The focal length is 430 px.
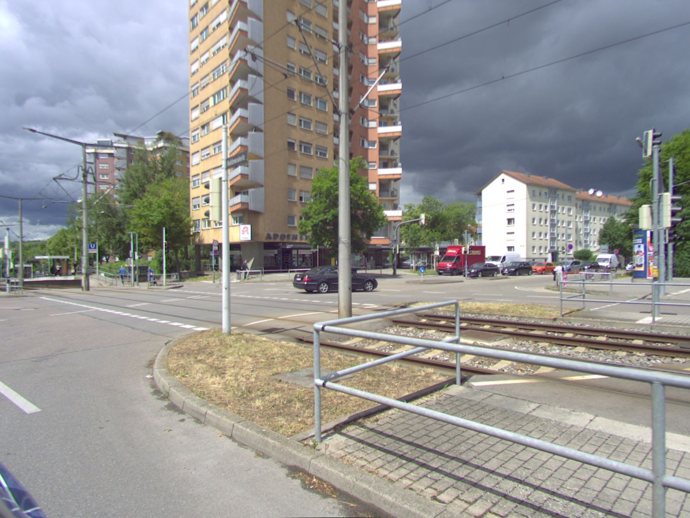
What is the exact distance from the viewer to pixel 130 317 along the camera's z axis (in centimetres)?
1257

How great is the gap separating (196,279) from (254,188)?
12.9 metres

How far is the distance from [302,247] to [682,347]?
4104 centimetres

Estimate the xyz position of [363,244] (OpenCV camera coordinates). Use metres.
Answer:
(1.74, -1.36, 41.59)

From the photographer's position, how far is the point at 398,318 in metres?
12.0

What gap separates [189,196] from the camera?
6258 centimetres

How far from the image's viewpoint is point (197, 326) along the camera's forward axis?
10.4 m

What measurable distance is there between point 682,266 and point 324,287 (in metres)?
33.7

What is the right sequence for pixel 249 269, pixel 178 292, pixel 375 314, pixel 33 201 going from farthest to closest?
pixel 33 201 → pixel 249 269 → pixel 178 292 → pixel 375 314

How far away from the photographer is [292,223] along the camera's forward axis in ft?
159

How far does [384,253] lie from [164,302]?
47458mm

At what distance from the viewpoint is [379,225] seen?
38.1 metres

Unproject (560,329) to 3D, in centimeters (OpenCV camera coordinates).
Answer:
(499, 158, 1005)

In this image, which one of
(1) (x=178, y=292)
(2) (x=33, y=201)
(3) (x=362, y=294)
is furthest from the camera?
(2) (x=33, y=201)

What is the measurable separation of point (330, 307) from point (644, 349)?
937cm

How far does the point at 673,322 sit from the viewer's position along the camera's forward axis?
9.91m

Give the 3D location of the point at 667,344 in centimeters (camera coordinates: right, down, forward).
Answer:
(635, 163, 858)

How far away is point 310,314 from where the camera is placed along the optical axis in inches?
497

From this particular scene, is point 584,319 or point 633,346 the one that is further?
point 584,319

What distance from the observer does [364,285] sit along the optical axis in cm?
2346

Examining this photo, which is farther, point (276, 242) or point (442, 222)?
point (442, 222)

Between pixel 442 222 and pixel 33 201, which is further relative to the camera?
pixel 442 222

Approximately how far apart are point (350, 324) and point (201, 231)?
45.8 metres
